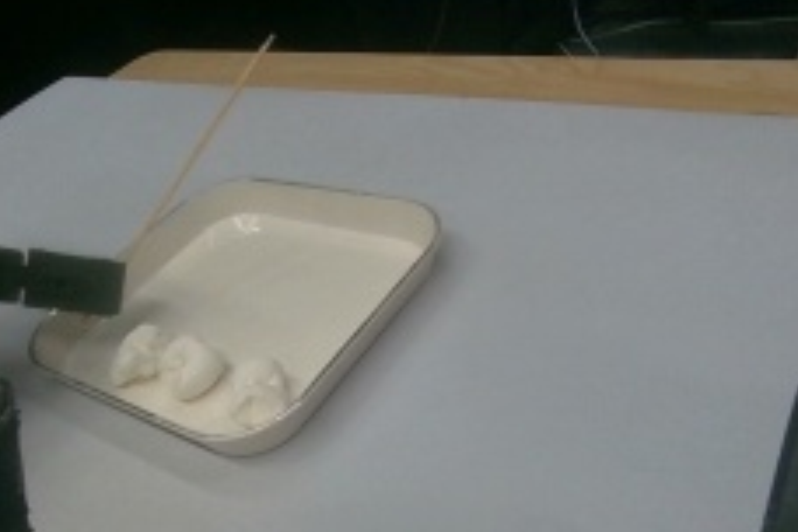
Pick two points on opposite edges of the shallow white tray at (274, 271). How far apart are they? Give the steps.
Physical size ≈ 14.4 cm
Edge pixels: (134, 411), (352, 193)
Apparent size = √((352 - 134)² + (411 - 193)²) = 308 px
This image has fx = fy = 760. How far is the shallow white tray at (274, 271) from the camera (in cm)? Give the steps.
Depth = focal length · physical size / apparent size = 760 · 14.4 / 308 = 35.5 cm
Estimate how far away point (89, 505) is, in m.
0.282
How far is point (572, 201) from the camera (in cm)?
33.9
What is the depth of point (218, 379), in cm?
31.2
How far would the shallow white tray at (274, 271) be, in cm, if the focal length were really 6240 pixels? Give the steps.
Depth = focal length · physical size / apparent size = 6240 · 14.4 / 308 = 291.7 cm
